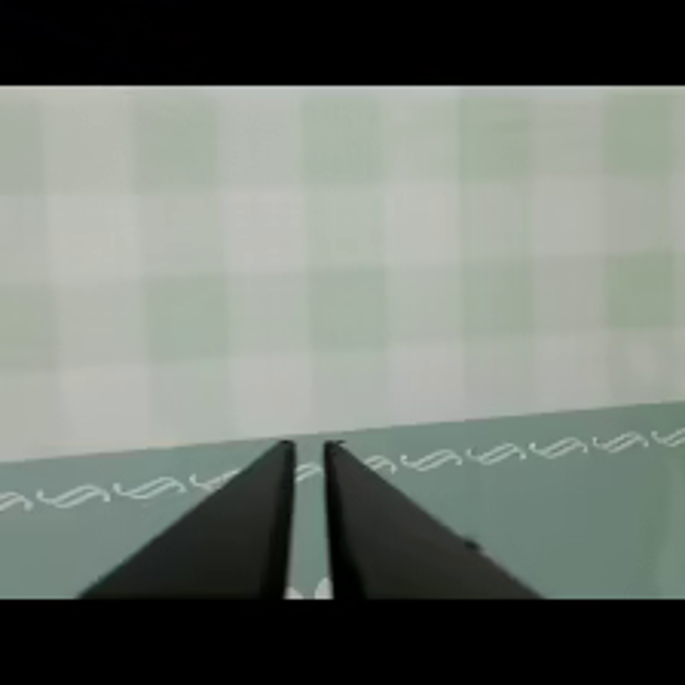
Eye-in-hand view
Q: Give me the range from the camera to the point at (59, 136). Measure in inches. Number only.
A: 12.8
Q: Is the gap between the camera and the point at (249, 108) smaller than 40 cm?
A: Yes
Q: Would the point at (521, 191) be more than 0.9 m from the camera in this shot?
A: No
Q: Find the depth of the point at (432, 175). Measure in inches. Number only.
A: 14.0
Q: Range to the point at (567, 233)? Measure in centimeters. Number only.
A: 37.2
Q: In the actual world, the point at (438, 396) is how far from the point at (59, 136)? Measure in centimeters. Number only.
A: 21.5
